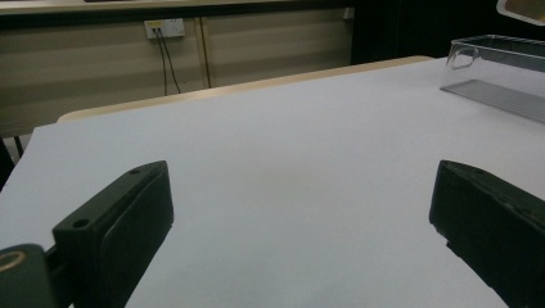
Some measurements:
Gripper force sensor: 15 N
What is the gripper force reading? 15 N
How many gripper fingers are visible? There are two gripper fingers visible.
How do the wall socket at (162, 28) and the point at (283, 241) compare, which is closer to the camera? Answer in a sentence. That would be the point at (283, 241).
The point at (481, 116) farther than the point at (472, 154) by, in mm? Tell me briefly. About 76 mm.
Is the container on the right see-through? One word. Yes
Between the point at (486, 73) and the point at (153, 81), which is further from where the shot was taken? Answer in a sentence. The point at (153, 81) is the more distant one.
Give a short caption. Robot gripper over a white tabletop
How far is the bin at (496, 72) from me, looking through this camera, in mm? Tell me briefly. 365 mm from the camera.
